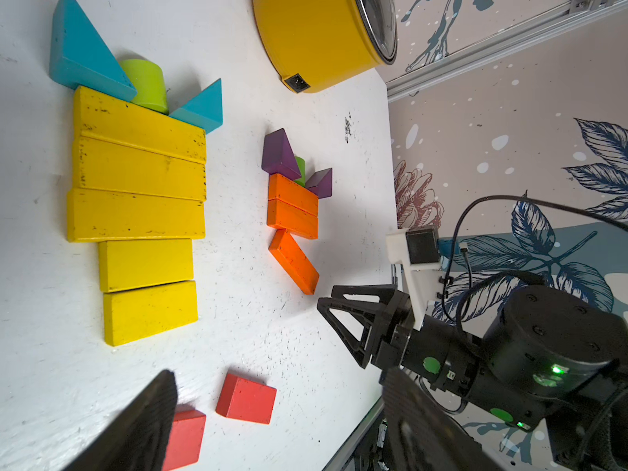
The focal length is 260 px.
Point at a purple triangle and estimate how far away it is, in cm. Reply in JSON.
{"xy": [279, 161], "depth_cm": 28.9}
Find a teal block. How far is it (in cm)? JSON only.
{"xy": [83, 62], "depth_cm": 15.0}
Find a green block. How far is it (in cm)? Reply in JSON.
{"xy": [143, 72], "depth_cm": 19.0}
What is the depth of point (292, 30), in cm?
29.3
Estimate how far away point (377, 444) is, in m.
0.453
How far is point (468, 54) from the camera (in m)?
0.676
